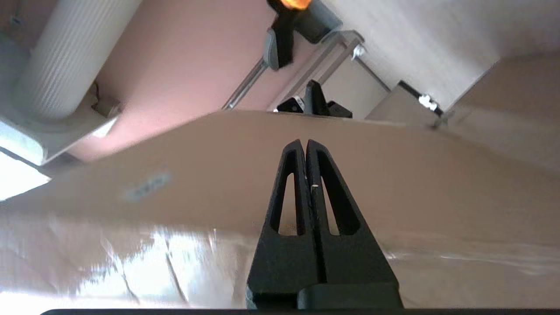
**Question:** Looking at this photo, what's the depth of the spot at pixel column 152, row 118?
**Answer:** approx. 1225 millimetres

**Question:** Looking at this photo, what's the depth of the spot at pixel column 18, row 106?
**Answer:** approx. 812 millimetres

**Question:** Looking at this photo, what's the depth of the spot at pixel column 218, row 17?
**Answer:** approx. 1083 millimetres

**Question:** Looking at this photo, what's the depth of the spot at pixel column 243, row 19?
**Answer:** approx. 1097 millimetres

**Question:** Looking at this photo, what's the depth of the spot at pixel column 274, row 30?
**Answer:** approx. 1016 millimetres

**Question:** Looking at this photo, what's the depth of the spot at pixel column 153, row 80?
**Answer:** approx. 1157 millimetres

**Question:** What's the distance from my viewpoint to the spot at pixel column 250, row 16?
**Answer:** approx. 1096 millimetres

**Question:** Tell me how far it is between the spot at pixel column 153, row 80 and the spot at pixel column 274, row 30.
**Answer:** approx. 542 millimetres

